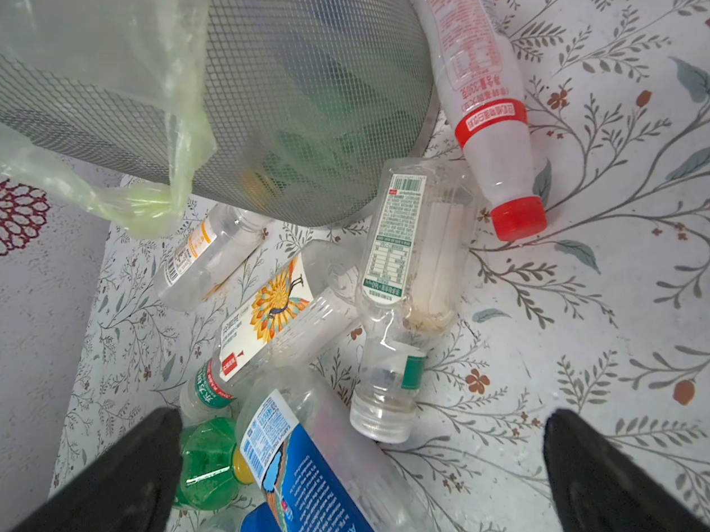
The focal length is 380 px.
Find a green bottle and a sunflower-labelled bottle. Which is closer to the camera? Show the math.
Green bottle: at (217, 472), depth ≈ 28.9 cm
Sunflower-labelled bottle: at (299, 313), depth ≈ 25.3 cm
Depths: 25.3 < 28.9
Answer: sunflower-labelled bottle
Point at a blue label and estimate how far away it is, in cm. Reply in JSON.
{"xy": [325, 526], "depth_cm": 19.9}
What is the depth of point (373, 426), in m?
0.224
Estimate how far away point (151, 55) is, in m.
0.145
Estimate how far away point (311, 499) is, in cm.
20.8
